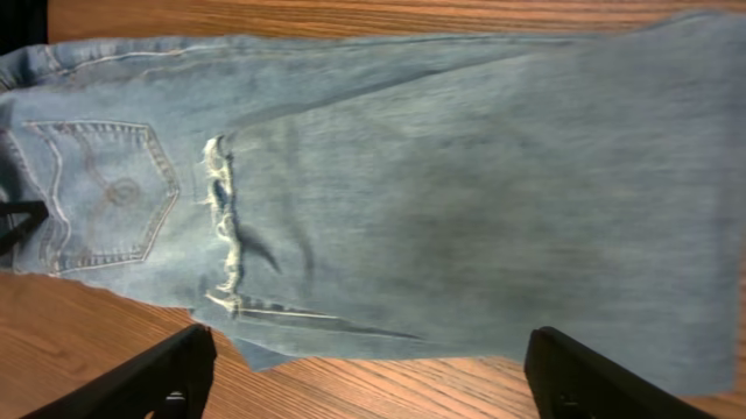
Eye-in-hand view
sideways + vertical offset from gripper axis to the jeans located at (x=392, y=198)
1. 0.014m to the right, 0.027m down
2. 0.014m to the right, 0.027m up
1.
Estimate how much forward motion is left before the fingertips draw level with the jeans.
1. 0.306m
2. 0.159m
2.
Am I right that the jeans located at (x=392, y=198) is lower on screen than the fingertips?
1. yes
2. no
2.
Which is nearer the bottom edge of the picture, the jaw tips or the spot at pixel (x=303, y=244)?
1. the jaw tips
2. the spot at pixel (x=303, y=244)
1.
